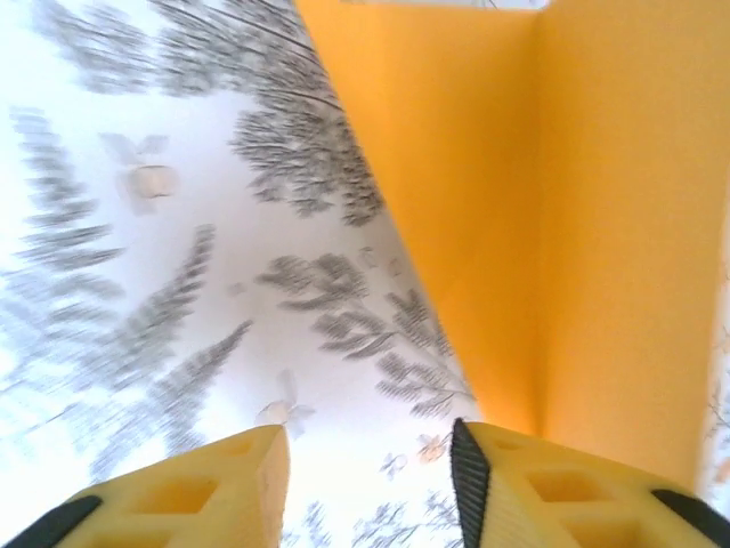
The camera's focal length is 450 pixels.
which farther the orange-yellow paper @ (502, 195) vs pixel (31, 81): the orange-yellow paper @ (502, 195)
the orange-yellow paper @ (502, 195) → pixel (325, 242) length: 5.7 cm
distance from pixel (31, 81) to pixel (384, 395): 12.6 cm
